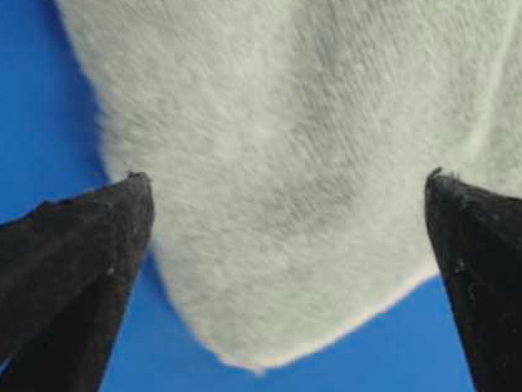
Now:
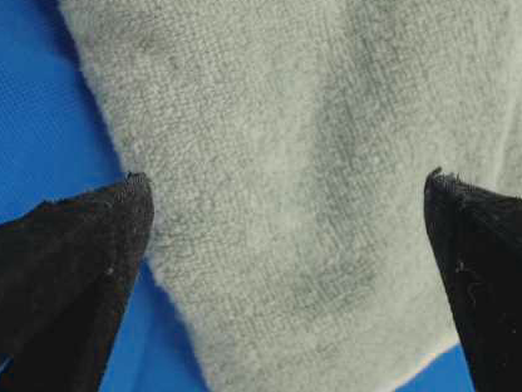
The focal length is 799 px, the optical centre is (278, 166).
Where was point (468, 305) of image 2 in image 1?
on the gripper
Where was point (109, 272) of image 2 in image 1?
on the gripper
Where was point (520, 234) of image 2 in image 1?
on the gripper
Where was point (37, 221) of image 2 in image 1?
on the gripper
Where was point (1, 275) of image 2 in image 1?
on the gripper
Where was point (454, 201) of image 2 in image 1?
on the gripper
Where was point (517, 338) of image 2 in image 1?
on the gripper
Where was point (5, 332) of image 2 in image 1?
on the gripper
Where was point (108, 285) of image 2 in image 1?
on the gripper
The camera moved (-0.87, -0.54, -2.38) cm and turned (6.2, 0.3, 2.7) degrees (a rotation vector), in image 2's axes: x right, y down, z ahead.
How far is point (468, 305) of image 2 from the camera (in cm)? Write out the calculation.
Same point in image 1: it moves with the camera, so can't triangulate
Depth by eye ≈ 13.9 cm
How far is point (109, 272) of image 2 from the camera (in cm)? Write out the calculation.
Same point in image 1: it moves with the camera, so can't triangulate
Depth by eye ≈ 14.2 cm
